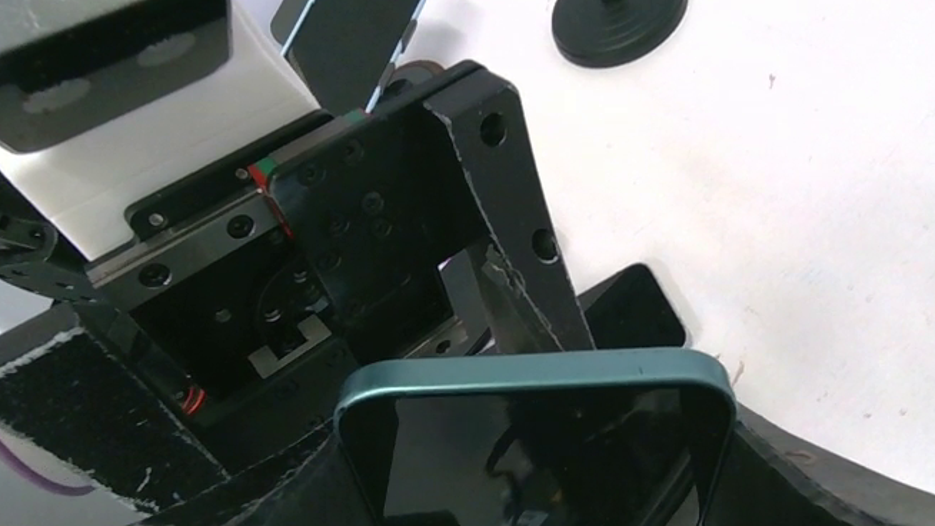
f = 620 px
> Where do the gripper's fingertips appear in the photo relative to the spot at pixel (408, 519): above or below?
Above.
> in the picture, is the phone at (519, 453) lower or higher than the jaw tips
Lower.
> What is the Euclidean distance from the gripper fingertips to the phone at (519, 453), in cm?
Approximately 3.7 cm.
